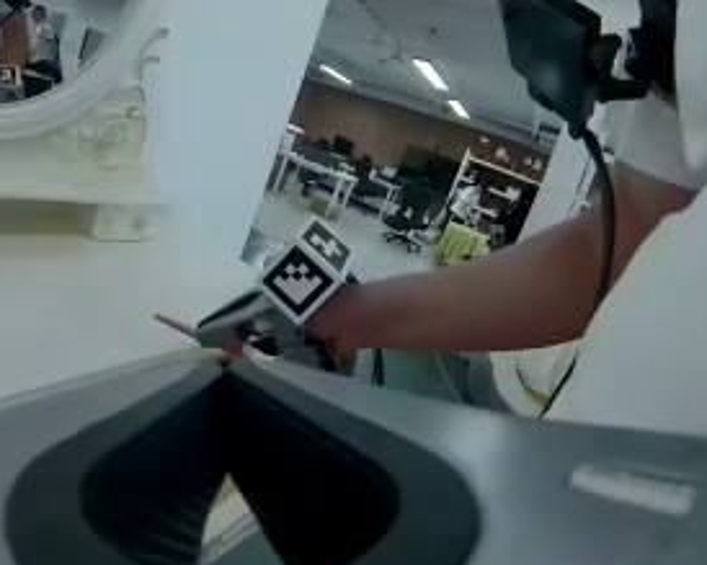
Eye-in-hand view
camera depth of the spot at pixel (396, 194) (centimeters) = 583.0
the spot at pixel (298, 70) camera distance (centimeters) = 119.2
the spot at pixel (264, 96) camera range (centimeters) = 108.3
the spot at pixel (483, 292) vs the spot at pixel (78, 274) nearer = spot at pixel (483, 292)
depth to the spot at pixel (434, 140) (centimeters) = 581.8
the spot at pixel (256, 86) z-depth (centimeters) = 101.8
